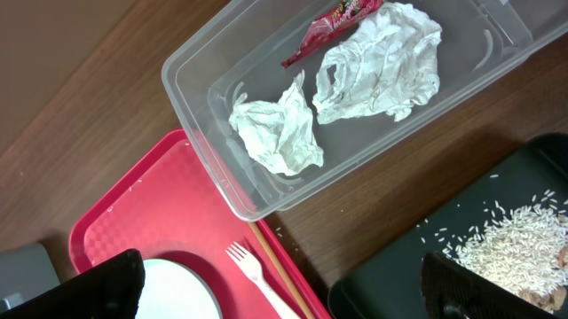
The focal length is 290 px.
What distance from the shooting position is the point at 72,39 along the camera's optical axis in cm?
42.6

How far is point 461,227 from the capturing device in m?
0.293

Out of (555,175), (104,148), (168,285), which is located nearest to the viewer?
(555,175)

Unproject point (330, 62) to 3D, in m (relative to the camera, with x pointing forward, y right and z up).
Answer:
(0.317, 0.054, 0.106)

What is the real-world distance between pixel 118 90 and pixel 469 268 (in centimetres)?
51.0

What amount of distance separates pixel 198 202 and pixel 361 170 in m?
0.216

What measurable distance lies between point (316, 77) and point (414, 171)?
0.152 m

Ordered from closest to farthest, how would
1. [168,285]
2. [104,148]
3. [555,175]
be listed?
[555,175]
[168,285]
[104,148]

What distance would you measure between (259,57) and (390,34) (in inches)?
6.03

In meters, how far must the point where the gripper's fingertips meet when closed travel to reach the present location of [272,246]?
0.270

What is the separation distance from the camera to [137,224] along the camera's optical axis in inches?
16.42

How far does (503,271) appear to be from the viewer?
278 millimetres

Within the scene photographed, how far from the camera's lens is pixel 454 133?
0.980 ft

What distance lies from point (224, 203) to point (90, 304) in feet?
1.006

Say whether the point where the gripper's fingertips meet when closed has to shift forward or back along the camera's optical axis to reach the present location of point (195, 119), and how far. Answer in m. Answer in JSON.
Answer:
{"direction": "forward", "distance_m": 0.188}

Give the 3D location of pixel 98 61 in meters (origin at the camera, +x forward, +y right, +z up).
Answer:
(0.450, -0.289, 0.153)

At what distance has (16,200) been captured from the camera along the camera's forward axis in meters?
0.499

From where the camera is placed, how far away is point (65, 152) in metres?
0.467

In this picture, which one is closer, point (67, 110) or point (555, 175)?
point (555, 175)

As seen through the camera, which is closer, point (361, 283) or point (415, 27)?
point (415, 27)

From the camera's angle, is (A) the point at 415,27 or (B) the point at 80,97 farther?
(B) the point at 80,97

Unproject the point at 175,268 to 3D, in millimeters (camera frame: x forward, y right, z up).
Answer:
(390, -144, -150)

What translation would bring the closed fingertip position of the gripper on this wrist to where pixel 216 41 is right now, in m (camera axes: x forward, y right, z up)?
(0.188, -0.063, 0.151)

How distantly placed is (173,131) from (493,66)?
1.236 feet

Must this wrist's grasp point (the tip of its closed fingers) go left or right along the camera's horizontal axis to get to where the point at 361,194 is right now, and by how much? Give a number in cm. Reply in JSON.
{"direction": "right", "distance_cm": 9.1}

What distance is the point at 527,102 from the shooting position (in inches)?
11.03

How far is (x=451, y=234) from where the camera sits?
0.295 meters
